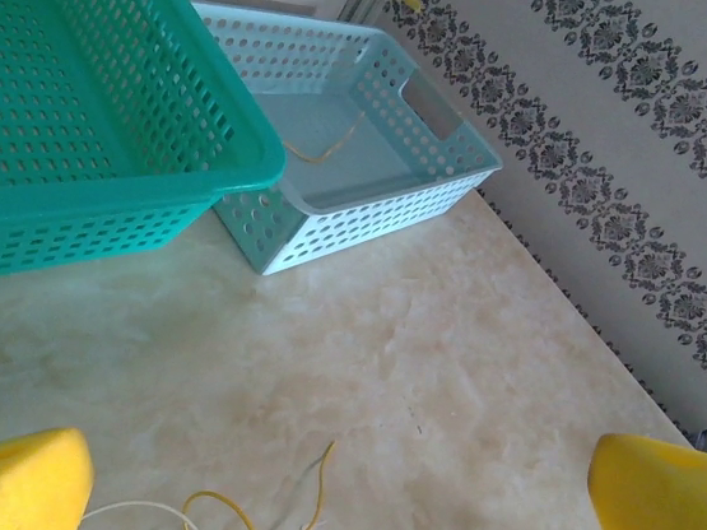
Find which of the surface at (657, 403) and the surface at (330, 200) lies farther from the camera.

surface at (657, 403)

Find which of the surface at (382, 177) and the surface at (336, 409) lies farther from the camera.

surface at (382, 177)

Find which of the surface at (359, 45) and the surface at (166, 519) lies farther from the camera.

surface at (359, 45)

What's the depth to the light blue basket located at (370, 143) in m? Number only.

0.557

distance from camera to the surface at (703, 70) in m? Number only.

0.531

